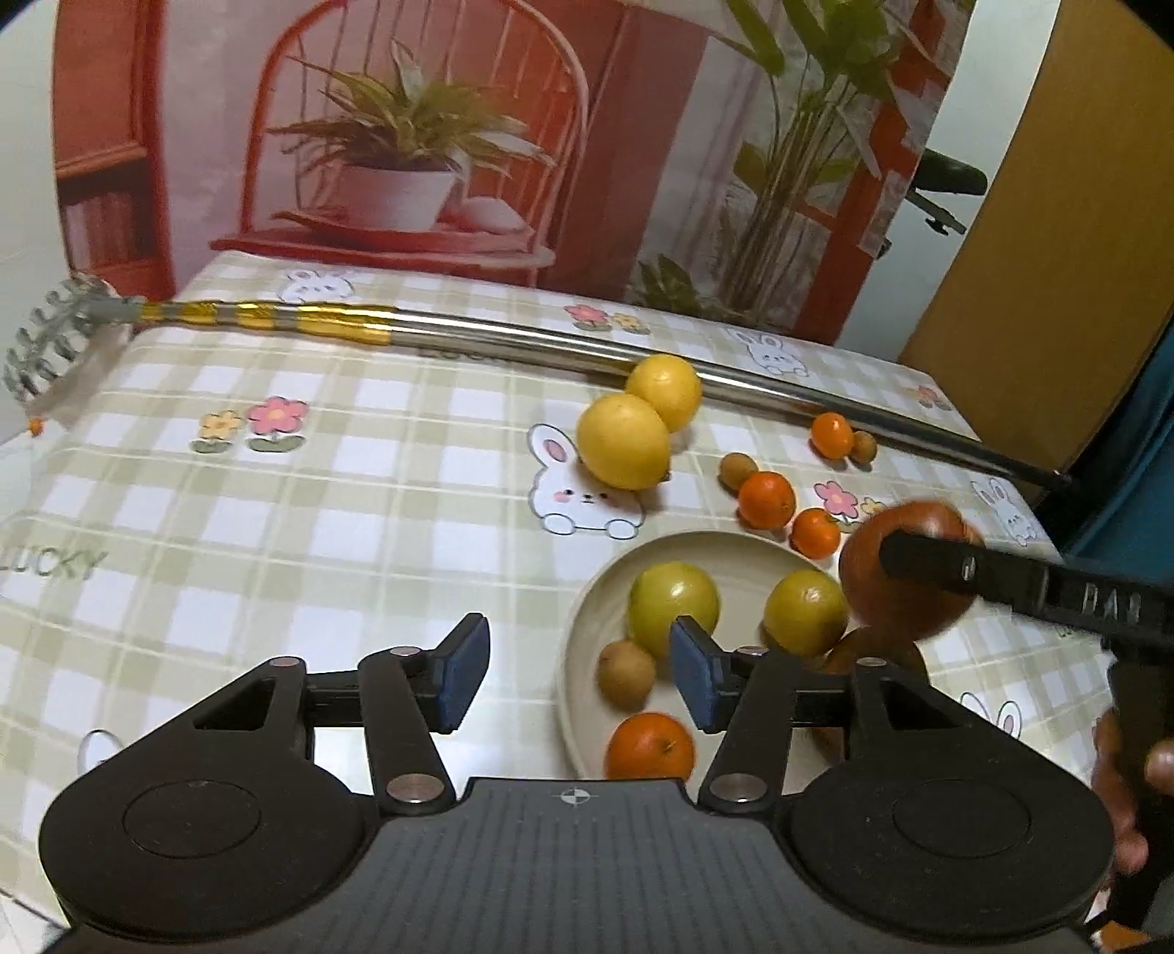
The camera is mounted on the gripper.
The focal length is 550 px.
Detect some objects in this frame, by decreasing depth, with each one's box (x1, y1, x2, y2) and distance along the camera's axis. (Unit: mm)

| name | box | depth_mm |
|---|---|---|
| black bicycle seat | [911, 148, 989, 195] | 736 |
| potted green plant | [636, 0, 911, 327] | 589 |
| potted green plant | [269, 41, 553, 231] | 534 |
| red wooden chair | [212, 0, 588, 286] | 465 |
| small brown nut | [850, 431, 878, 467] | 432 |
| long metal pole | [85, 298, 1071, 489] | 385 |
| small brown nut | [718, 453, 759, 494] | 368 |
| yellow round fruit | [625, 354, 702, 432] | 367 |
| yellow round fruit | [576, 393, 670, 491] | 319 |
| round beige plate | [557, 531, 827, 798] | 311 |
| yellow round fruit | [763, 569, 849, 658] | 263 |
| yellow round fruit | [628, 562, 721, 659] | 244 |

